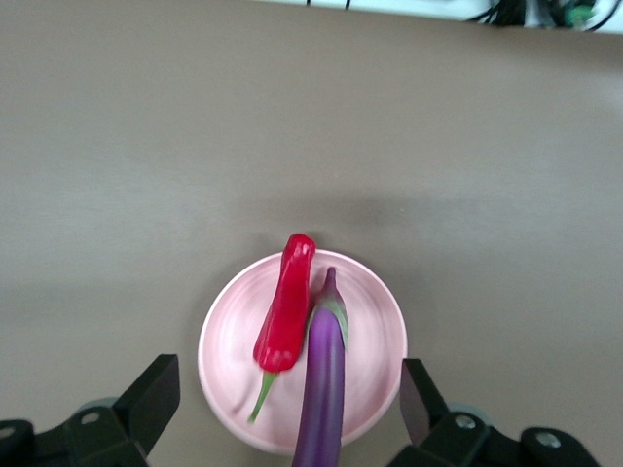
closer to camera (the spot at pixel (x=247, y=269) vs the spot at pixel (x=427, y=307)) - The spot at pixel (x=247, y=269).
depth reading for the spot at pixel (x=489, y=381) - 41.2cm.
greater camera distance (the spot at pixel (x=480, y=111), the spot at pixel (x=71, y=435)) - The spot at pixel (x=480, y=111).
camera depth of the spot at pixel (x=426, y=251) - 39.5cm.
depth to the spot at pixel (x=464, y=145) - 39.5cm.
point-to-point distance the spot at pixel (x=426, y=251)–the spot at pixel (x=247, y=269) - 18.6cm.
